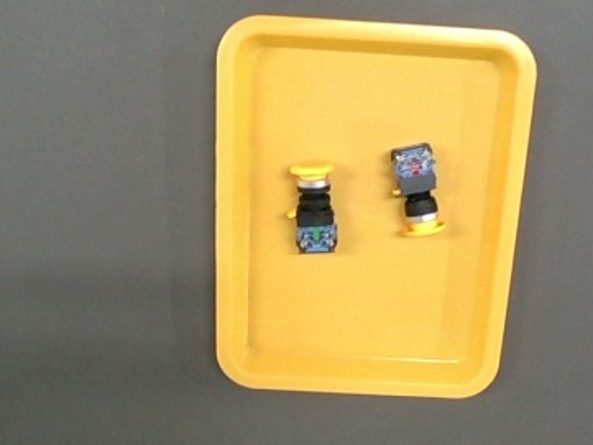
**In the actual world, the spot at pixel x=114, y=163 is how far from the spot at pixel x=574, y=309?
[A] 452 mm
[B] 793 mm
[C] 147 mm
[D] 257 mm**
[A]

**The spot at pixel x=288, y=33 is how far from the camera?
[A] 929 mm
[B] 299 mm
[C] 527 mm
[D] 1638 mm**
[C]

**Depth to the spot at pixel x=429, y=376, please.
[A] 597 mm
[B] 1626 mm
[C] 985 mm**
[A]

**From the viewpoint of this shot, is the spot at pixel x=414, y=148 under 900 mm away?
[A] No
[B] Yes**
[B]

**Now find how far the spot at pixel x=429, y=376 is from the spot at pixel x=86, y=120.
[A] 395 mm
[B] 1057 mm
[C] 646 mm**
[A]

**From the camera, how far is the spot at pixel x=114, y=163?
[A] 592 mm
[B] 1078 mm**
[A]

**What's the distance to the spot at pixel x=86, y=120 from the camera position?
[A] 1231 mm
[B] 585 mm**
[B]

